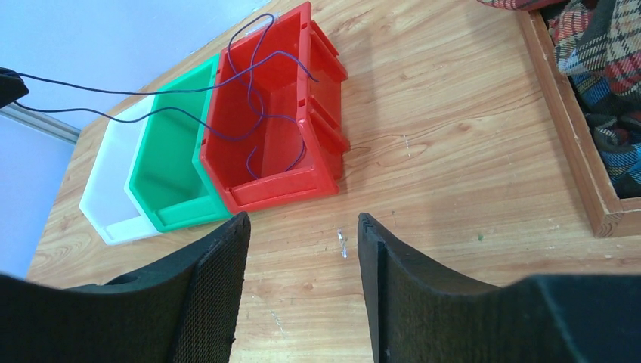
Ignoring sideways offset, the red plastic bin seen at (303, 98) is ahead of the fingertips along the gripper's axis by 5 inches.
For alignment with the white bin seen at (121, 224), the direction of travel is left.
Distance from the fingertips to the green plastic bin seen at (172, 188): 13 inches.
The wooden tray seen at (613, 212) is located 6 inches from the end effector's fingertips.
In the gripper's forward direction, the gap from the tips to the white bin seen at (121, 224) measures 6 inches.
